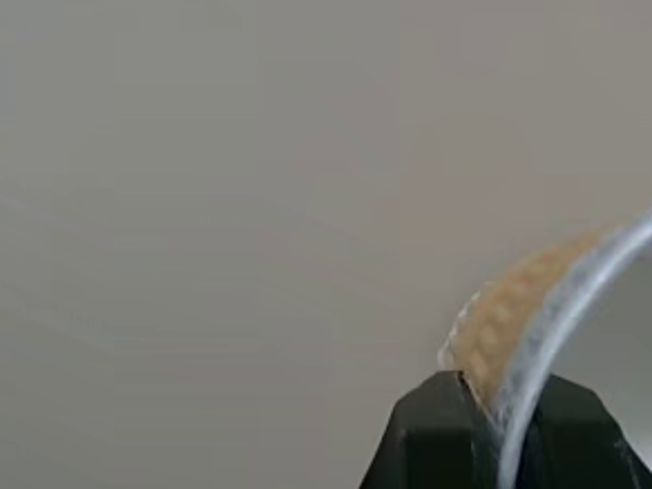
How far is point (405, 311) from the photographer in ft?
0.583

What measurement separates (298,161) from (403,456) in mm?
111

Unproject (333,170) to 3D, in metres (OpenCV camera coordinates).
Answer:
(0.002, -0.015, 0.178)

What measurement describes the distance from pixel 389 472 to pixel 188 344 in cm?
10.5

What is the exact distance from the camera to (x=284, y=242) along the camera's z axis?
0.176 m

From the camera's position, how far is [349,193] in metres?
0.178

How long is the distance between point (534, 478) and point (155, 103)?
12.3 centimetres

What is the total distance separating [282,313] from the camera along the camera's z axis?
0.574 feet

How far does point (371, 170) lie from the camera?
0.179 metres

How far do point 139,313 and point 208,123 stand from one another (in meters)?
0.039

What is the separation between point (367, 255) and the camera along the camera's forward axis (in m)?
0.178

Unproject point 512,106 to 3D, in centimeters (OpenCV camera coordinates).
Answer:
(3.9, -2.9, 18.3)

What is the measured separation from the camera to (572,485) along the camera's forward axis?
6.8cm

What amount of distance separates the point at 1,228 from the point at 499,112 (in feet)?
0.329

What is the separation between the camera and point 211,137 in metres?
0.175

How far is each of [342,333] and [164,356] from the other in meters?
0.035

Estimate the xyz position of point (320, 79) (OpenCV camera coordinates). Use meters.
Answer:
(-0.001, -0.033, 0.178)

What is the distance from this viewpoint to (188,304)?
0.173 metres
